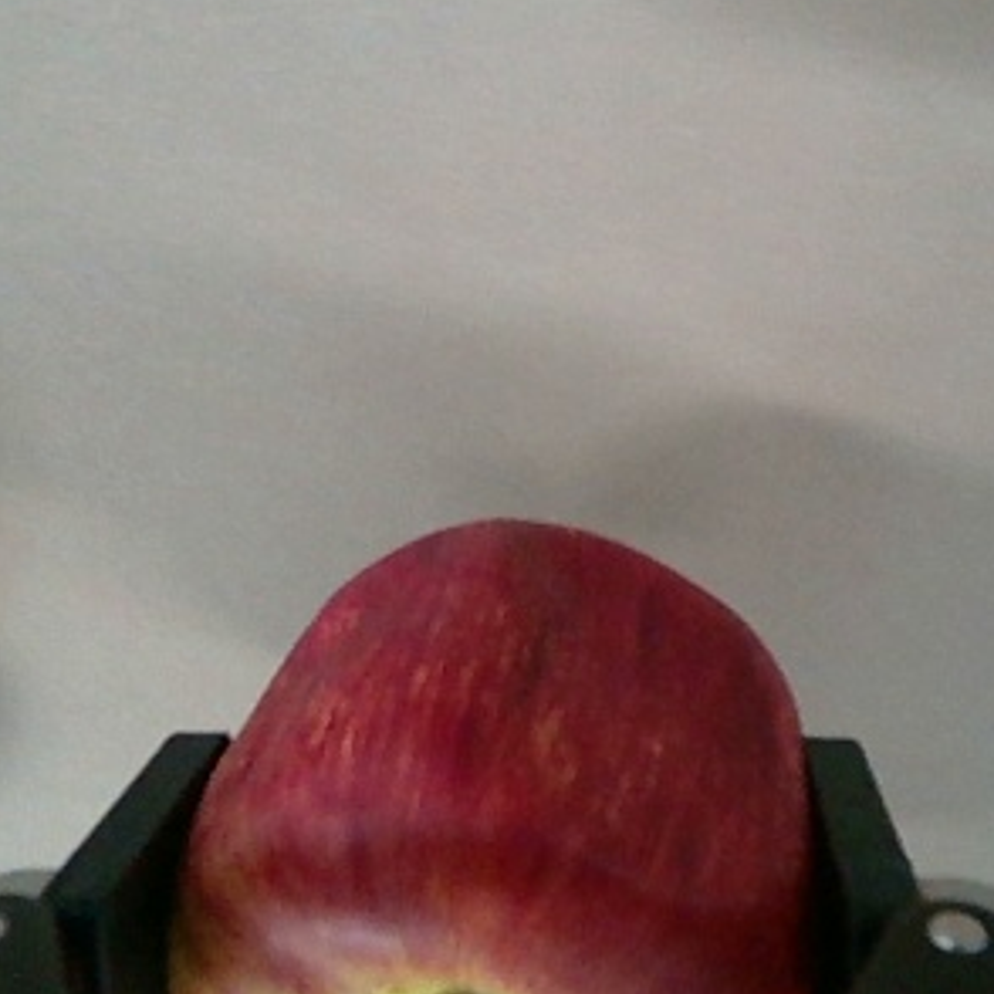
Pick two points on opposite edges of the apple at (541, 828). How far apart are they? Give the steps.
Physical size: about 6.0 cm
Endpoints: (194, 828), (809, 828)
Apparent size = 809 - 194 = 615 px
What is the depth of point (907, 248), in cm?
18.9
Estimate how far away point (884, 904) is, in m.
0.12
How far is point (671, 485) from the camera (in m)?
0.21
